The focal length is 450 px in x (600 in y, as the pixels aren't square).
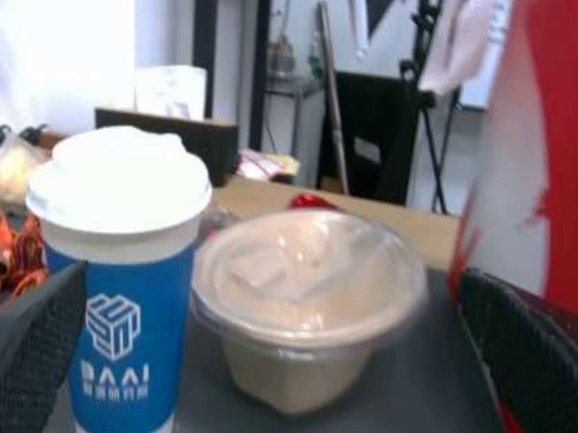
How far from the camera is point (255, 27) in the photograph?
1390 millimetres

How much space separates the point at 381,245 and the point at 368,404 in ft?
0.32

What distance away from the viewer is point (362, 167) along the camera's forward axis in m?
2.69

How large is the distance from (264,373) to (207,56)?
0.76 metres

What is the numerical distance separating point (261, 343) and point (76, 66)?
0.73 metres

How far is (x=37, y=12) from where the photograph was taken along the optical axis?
826 millimetres

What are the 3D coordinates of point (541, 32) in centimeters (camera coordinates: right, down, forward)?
(14.7, -8.1, 28.8)

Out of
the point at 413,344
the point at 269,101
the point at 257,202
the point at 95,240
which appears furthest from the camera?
the point at 269,101

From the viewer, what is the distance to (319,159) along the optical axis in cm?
284.5

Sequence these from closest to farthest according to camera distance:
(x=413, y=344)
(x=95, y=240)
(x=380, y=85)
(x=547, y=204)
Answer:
(x=95, y=240) → (x=547, y=204) → (x=413, y=344) → (x=380, y=85)

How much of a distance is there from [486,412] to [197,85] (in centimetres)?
58.5

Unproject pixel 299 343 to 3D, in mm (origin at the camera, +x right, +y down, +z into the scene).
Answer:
(5, 49, 231)

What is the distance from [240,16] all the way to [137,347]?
3.718 feet

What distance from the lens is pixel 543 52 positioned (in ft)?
0.93

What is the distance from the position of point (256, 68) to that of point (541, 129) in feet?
3.99

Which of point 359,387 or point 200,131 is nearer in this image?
point 359,387

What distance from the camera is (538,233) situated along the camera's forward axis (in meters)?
0.27

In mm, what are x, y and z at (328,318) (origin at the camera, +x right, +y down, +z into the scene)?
(21, 44, 254)

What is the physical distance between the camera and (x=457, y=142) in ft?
8.78

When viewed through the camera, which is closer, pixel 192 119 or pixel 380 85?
pixel 192 119

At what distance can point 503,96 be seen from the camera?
33.7cm

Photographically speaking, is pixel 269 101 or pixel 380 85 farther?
pixel 380 85

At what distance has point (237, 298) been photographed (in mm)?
254
